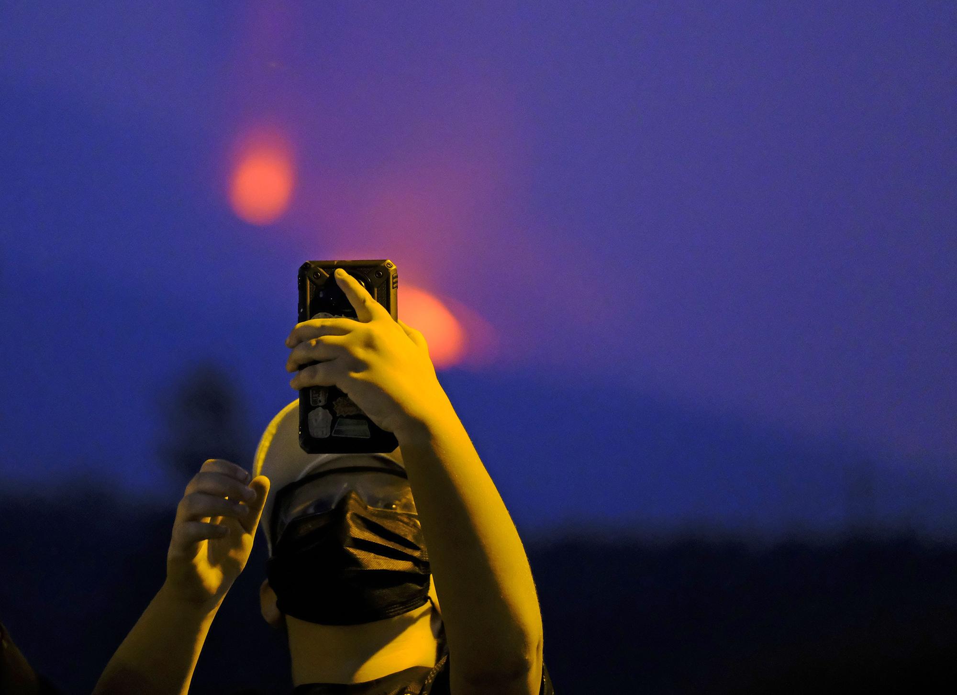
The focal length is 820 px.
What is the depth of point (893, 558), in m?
1.086
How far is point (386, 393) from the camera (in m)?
0.560
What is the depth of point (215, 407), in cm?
103.9
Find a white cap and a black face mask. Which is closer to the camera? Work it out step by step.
White cap: pixel (293, 459), depth ≈ 80.6 cm
Black face mask: pixel (350, 564), depth ≈ 71.2 cm
Depths: 71.2 < 80.6
Answer: black face mask
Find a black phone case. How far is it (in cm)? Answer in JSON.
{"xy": [331, 402], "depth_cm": 62.9}
